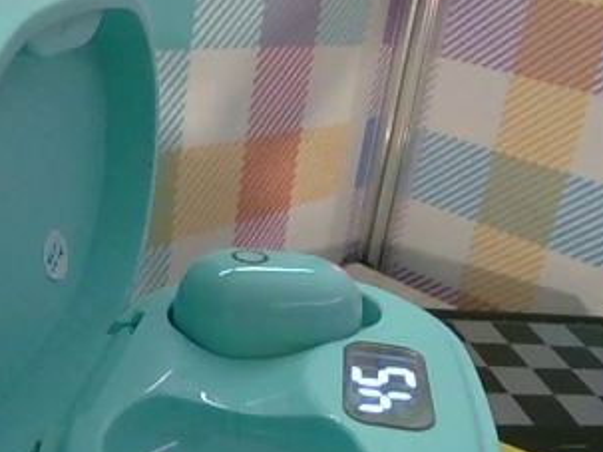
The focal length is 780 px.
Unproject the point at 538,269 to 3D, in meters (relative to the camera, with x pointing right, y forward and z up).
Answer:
(0.265, 0.889, -0.048)

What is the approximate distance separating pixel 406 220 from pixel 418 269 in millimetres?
63

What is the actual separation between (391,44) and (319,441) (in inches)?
34.32

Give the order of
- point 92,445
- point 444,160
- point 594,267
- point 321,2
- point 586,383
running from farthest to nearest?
point 444,160, point 594,267, point 321,2, point 586,383, point 92,445

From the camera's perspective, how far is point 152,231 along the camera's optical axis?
690 mm

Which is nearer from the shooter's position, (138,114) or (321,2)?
(138,114)

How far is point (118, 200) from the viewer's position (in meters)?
0.09

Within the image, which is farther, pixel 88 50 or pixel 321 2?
pixel 321 2

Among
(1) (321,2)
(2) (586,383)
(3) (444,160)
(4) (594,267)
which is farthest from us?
(3) (444,160)

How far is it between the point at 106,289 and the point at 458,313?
0.69m

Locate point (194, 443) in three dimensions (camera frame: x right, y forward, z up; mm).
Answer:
(-10, 71, -20)

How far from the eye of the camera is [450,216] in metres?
0.94

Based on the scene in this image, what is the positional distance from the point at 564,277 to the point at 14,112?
86.6 centimetres

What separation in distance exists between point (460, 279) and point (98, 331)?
89.2 centimetres

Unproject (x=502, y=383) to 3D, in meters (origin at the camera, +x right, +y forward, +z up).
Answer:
(0.163, 0.648, -0.128)

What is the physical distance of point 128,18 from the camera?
0.08 metres

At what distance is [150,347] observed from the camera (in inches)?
3.18

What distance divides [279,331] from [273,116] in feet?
2.32

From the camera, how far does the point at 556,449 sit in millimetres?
607

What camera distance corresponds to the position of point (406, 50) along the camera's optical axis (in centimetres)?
90.5

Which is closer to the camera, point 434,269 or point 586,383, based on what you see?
point 586,383

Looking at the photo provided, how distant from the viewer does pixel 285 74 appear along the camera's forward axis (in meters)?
0.77

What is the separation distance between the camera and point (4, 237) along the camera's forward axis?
0.235 ft
